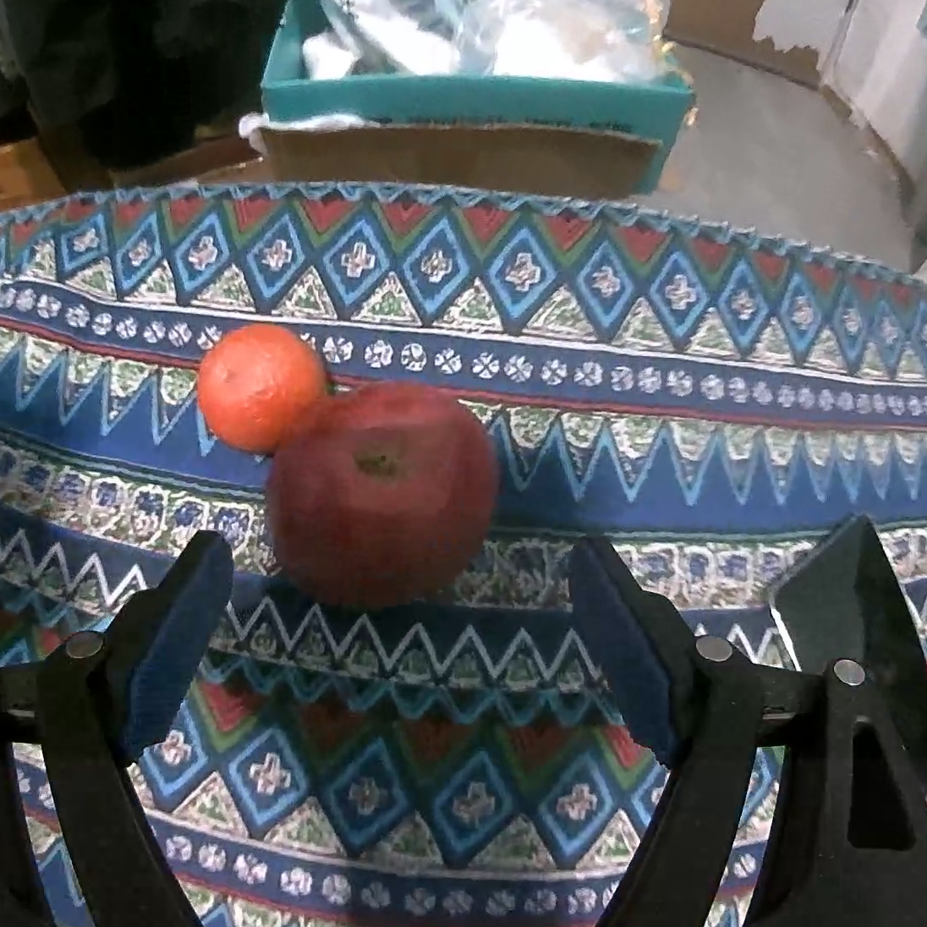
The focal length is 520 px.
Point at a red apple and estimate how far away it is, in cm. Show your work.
Position in the image: (383, 490)
Opposite edges: (266, 495), (496, 495)
Span in the image = 496 - 266 = 230 px
Real span ≈ 6.4 cm
Distance = focal length × real span / span in the image = 520 × 6.4 / 230 = 14.5 cm
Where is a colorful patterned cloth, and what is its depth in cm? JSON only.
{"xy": [425, 776], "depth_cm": 14.5}
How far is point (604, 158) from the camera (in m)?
0.39
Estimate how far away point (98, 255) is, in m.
0.22
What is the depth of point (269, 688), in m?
0.16
